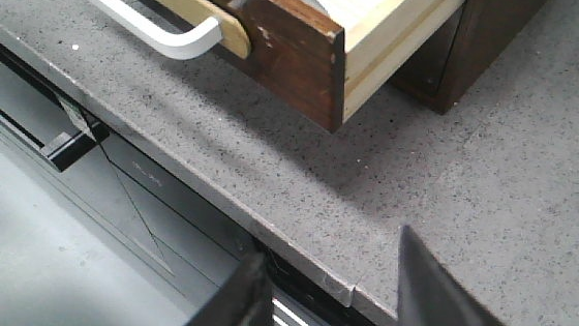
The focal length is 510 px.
Operator: The white handle located at (187, 46) should sit in the middle of the final image. Trimming is not allowed, only adding canvas: which side, left or right?
A. right B. left
Robot: B
Operator: Suppose the photo fades out column by column, beginning on the left. Is the white handle located at (187, 46) gone before the middle of the picture?
A. no B. yes
Robot: B
